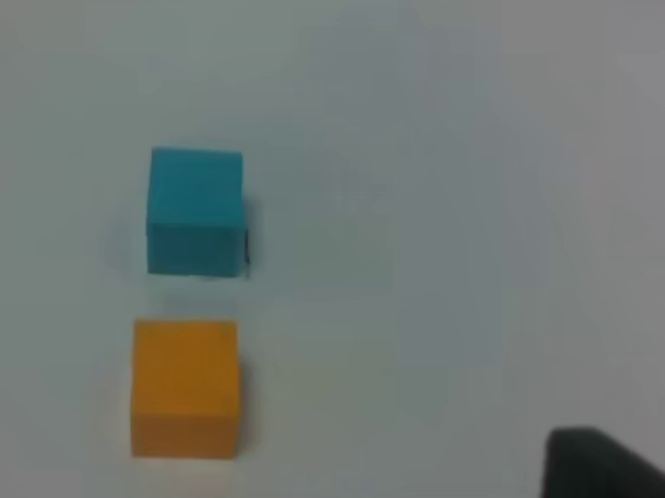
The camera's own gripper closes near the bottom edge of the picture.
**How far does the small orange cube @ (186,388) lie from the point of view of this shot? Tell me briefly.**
0.368 metres or so.

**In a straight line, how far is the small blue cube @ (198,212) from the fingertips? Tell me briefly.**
Looks like 0.300 metres.

